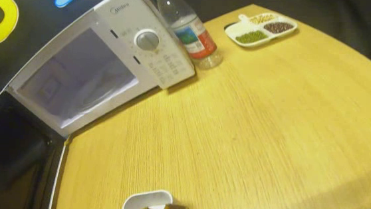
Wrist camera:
Input: What's the straight distance from the small white divided dish located at (260, 30) over to pixel (288, 57)? Use centimeters.
Output: 13.5 cm.
Input: How far does the camera sit from the small white divided dish located at (260, 30)? Use centimeters.
Output: 46.4 cm.
Input: Quick one: depth of pixel (171, 103)? Use centimeters.
Output: 42.2 cm.
Input: the depth at pixel (305, 64)? Use centimeters.
Output: 33.4 cm.
Input: Camera-to-microwave door located at (2, 170) range? Use centimeters.
Output: 28.1 cm.
